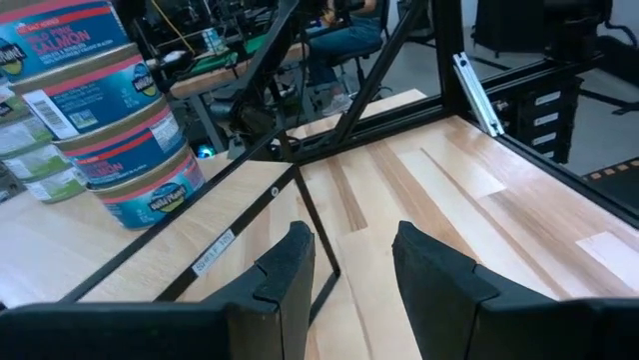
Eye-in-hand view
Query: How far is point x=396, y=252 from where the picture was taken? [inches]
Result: Point x=396, y=252 sits about 3.8 in away.
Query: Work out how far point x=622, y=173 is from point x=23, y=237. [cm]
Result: That's roughly 197.8 cm.
